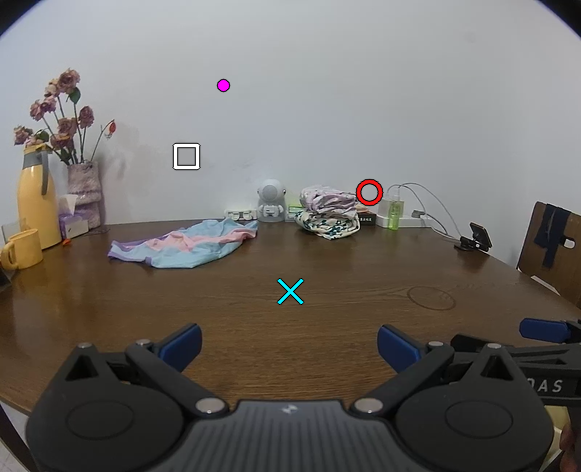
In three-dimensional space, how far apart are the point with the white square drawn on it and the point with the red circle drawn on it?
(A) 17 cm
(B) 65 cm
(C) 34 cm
B

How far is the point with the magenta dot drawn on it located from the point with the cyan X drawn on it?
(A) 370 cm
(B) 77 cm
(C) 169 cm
B

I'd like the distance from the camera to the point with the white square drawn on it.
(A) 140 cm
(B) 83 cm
B

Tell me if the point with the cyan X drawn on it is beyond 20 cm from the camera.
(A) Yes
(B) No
A

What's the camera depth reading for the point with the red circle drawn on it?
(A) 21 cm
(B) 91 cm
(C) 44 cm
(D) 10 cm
B

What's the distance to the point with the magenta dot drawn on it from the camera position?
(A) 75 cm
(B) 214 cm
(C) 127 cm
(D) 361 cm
A

